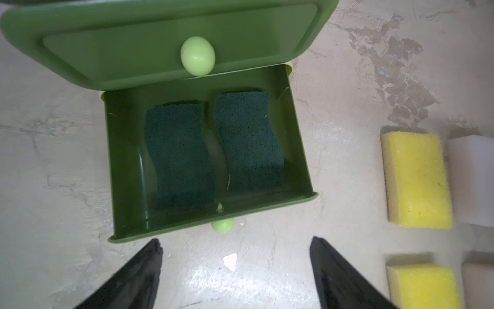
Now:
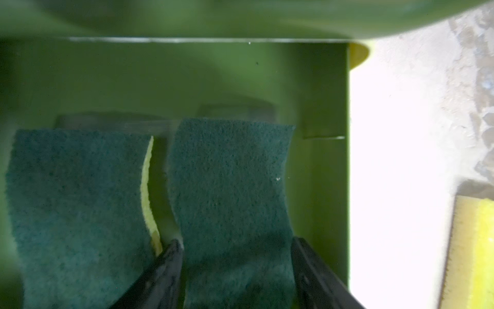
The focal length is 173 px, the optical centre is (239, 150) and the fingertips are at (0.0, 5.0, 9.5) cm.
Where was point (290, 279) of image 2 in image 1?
[280, 164]
